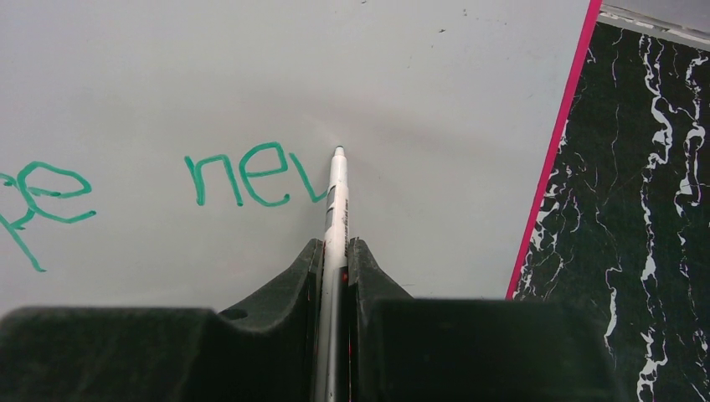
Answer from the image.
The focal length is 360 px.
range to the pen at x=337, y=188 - 16 centimeters.
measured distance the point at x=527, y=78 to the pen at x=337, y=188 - 12 centimeters.
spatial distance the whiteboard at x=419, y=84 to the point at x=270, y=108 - 8 centimeters.
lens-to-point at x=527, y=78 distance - 19 centimeters.
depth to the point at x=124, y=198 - 19 centimeters.
